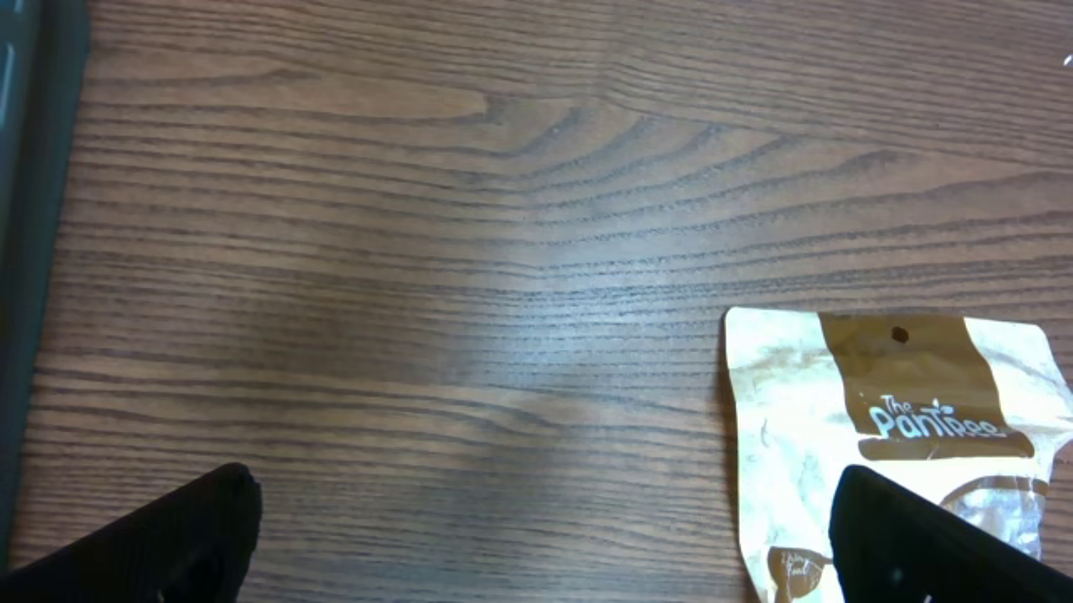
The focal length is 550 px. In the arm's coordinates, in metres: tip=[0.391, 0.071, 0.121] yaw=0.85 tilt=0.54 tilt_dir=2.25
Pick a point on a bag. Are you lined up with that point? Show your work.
Bag: pixel (926, 399)
Spot straight below the gripper: (503, 409)
Offset right in the image ≈ 0.175 m
Offset up in the image ≈ 0.005 m
Image right, in the arm's axes = (cos(yaw), sin(yaw)) = (cos(0.85), sin(0.85)) = (0.660, 0.751)
Image up, in the arm's axes = (-sin(yaw), cos(yaw)) = (-0.751, 0.660)
Move = offset right · image right + offset up · image up = 0.175 · (0.660, 0.751) + 0.005 · (-0.751, 0.660) = (0.112, 0.135) m
New position = tip + move = (0.391, 0.071) + (0.112, 0.135) = (0.503, 0.206) m
Length of the move = √(0.112² + 0.135²) = 0.175 m
Lined up (within 0.02 m)? 0.175 ≥ 0.02, so no
